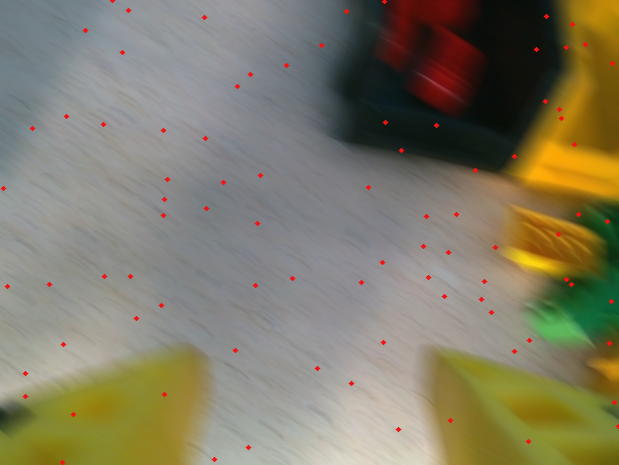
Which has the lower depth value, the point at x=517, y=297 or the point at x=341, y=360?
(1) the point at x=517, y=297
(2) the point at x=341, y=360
(2)
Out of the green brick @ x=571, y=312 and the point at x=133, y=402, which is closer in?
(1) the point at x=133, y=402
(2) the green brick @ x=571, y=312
(1)
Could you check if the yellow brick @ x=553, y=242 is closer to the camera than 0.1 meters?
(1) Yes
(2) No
(2)
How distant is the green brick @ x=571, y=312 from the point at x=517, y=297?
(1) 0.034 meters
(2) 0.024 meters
(1)
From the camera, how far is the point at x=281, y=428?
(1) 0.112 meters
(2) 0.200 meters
(2)
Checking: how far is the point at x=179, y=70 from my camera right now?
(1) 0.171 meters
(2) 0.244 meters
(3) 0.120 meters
(2)
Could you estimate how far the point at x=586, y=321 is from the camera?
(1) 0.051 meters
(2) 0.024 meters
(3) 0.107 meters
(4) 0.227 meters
(4)
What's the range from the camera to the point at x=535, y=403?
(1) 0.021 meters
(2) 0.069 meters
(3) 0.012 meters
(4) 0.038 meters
(2)
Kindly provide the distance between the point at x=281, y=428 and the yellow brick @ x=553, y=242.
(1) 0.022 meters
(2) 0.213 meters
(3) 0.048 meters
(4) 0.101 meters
(2)
